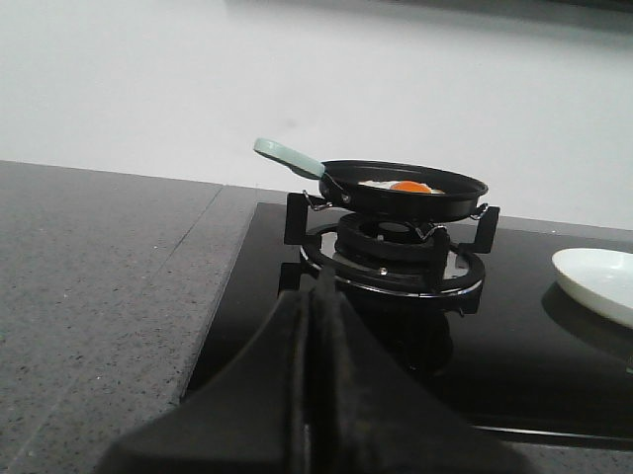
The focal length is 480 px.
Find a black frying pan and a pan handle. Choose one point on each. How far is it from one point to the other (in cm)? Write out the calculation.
Black frying pan: pixel (409, 207), depth ~ 39.2 cm
Pan handle: pixel (302, 165), depth ~ 38.1 cm
Gap in the image plane ~ 9.3 cm
Depth gap = 39.2 - 38.1 = 1.1 cm
Total distance = sqrt(gap in the image plane**2 + depth gap**2) = sqrt(9.3**2 + 1.1**2) = 9.4 cm
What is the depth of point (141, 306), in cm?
35.0
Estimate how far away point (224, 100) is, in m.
0.70
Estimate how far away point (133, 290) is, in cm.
37.2
